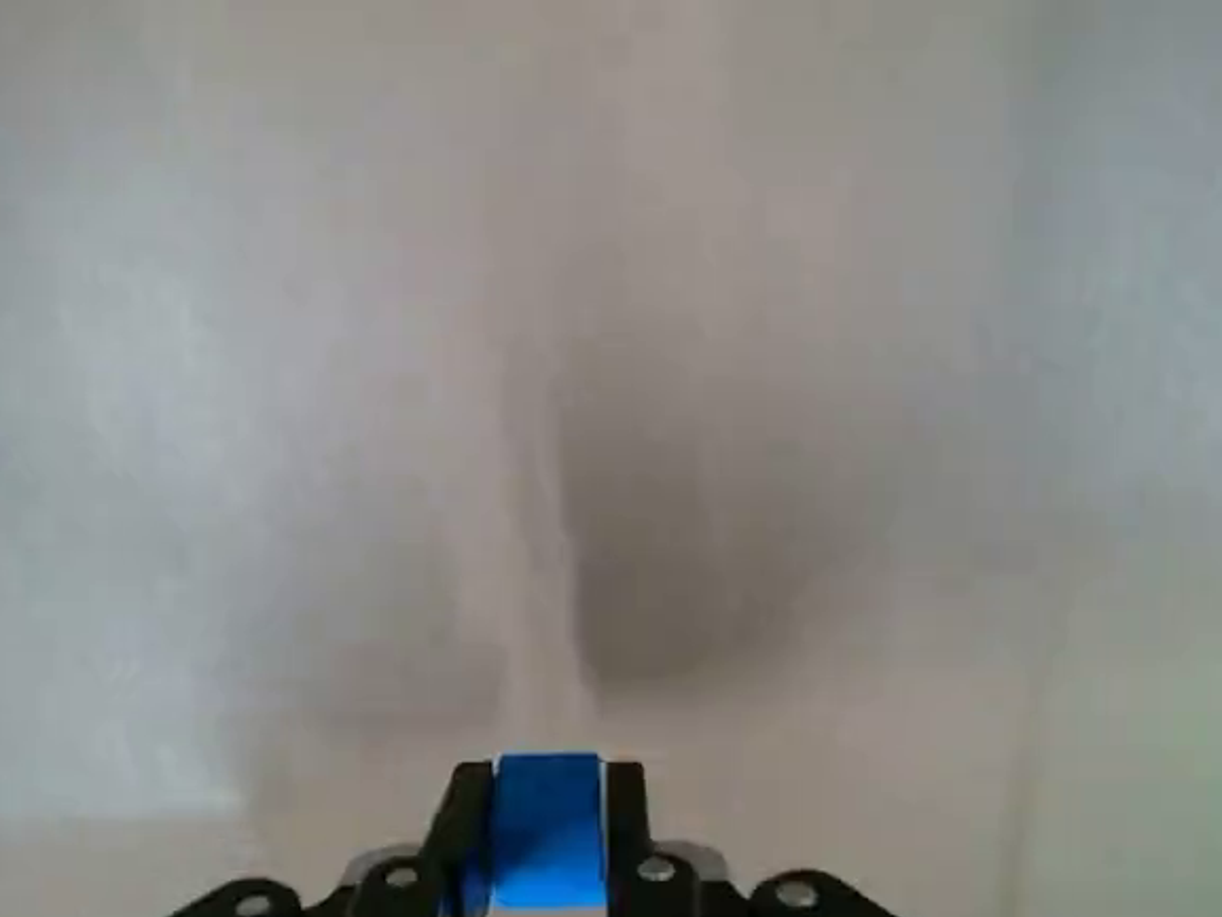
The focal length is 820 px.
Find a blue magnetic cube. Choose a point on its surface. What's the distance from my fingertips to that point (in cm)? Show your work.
Where the fingertips would meet: pixel (555, 799), depth ≈ 15.6 cm
Blue magnetic cube: pixel (549, 841), depth ≈ 13.4 cm
Ahead = object depth - fingertip depth = 13.4 - 15.6 = -2.2 cm
Right of the fingertips ≈ 0.0 cm
Down from the fingertips ≈ -0.1 cm
Total distance = sqrt(ahead^2 + right^2 + down^2) = sqrt((-2.2)^2 + 0.0^2 + (-0.1)^2) = 2.2 cm
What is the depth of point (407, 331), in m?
0.157
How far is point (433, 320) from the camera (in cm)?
15.6
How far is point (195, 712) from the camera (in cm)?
19.1
